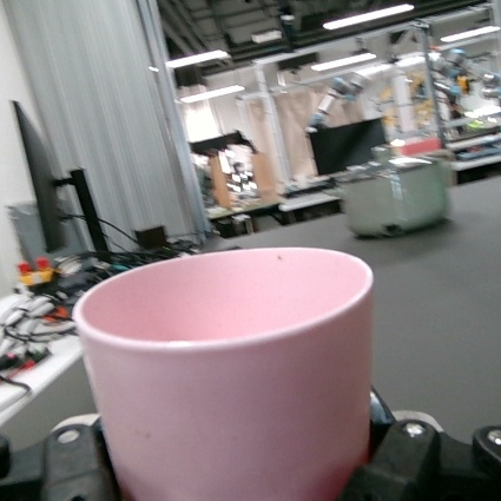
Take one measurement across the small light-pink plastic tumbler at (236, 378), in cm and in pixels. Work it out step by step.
True size ≈ 6.0 cm
Endpoints: (90, 378), (370, 378)
Size in the image = 370 - 90 = 280 px
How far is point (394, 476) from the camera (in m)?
0.089
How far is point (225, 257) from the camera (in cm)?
14.8
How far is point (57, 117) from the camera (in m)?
2.738
